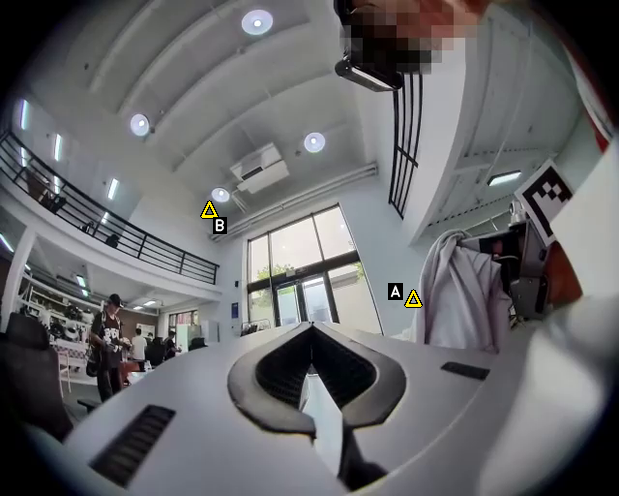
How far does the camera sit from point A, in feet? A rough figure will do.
9
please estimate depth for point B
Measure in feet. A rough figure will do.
17
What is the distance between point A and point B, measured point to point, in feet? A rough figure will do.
25
